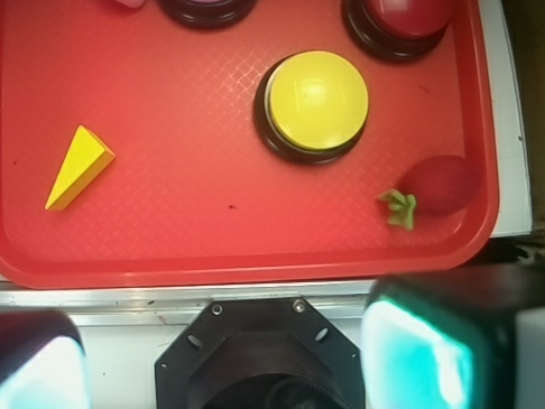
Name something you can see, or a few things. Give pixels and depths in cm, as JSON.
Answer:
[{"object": "small fuzzy red ball", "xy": [440, 183], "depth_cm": 27.4}, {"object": "yellow button", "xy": [314, 103], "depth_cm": 27.1}, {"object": "yellow cheese wedge", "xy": [77, 167], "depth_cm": 25.5}, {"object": "red tray", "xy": [181, 251], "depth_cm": 28.5}]

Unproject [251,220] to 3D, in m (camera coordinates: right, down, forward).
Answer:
(-0.016, 0.012, 0.293)

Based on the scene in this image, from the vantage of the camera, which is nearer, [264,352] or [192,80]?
[264,352]

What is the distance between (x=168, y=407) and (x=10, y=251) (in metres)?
0.17

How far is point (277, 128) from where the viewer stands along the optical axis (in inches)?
10.72

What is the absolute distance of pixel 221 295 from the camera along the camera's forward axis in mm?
283

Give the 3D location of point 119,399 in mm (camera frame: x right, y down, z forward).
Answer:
(-117, 152, 270)

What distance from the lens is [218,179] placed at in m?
0.29

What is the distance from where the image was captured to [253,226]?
0.29m

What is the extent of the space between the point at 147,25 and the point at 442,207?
0.27 metres

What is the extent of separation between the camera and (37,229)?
0.27 m

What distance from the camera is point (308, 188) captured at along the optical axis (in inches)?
11.82

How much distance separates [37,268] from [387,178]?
285mm

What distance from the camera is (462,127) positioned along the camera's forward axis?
31.9 centimetres

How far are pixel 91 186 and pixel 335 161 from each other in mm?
196

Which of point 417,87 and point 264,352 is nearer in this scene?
point 264,352

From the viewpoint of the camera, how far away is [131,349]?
10.76 inches
